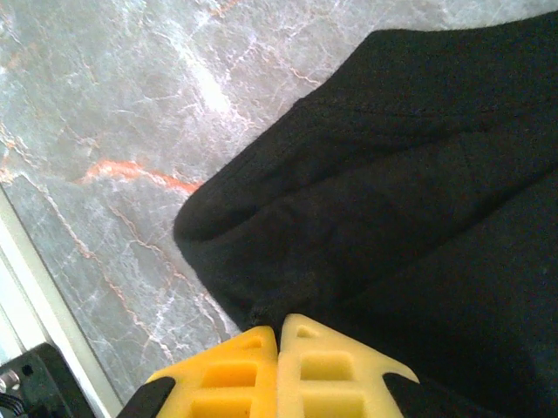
[request] Find the depth of pixel x=429, y=221. Measure in centimetres. Leave out the unit.
[reply] 9.7
[request] How far away from the viewer does pixel x=62, y=67 sit (centimetres)? Leave out the unit.
[reply] 15.0
[request] pixel x=490, y=357 vs pixel x=176, y=324, which is further away
[reply] pixel x=176, y=324
[request] Could you tell me how far apart pixel x=59, y=237 and pixel x=213, y=122 really are (centimetres)? Leave out the unit.
[reply] 11.0
[request] Depth reading at pixel x=213, y=122 (centimetres)? Leave out the unit.
[reply] 12.7
[request] Tell me the distance from the camera to pixel x=463, y=240. Measure in centimetres. Leave out the unit.
[reply] 9.4
[request] Need depth of pixel x=59, y=237 from the camera. Measure in centimetres. Leave out the unit.
[reply] 17.5
[request] How far is pixel x=463, y=240 away from pixel x=490, y=357 (centimetres)? Leave out the unit.
[reply] 3.5
